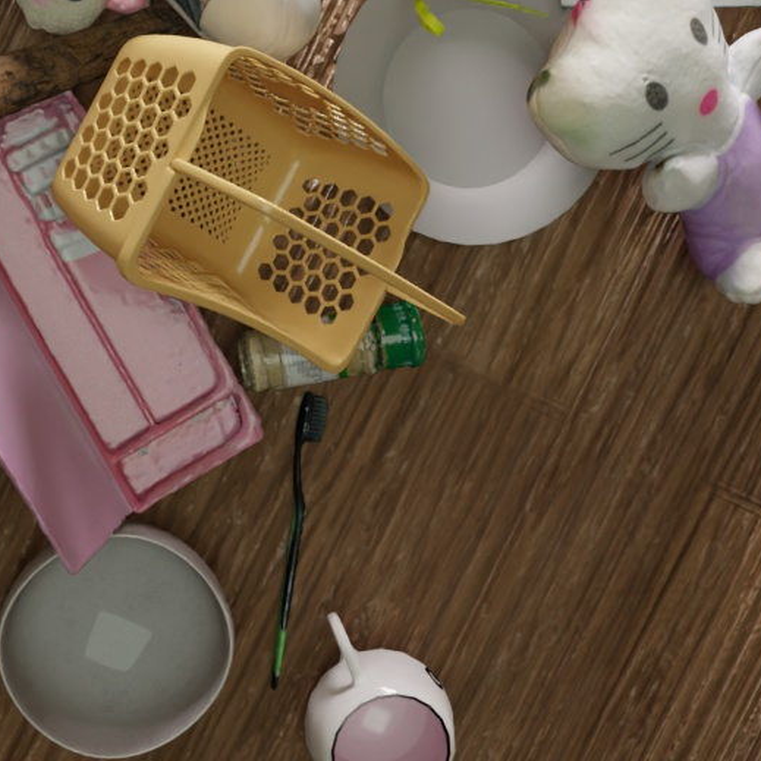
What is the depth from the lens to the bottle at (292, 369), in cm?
79.7
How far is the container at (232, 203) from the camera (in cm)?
69.3
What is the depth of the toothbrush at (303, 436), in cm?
82.4
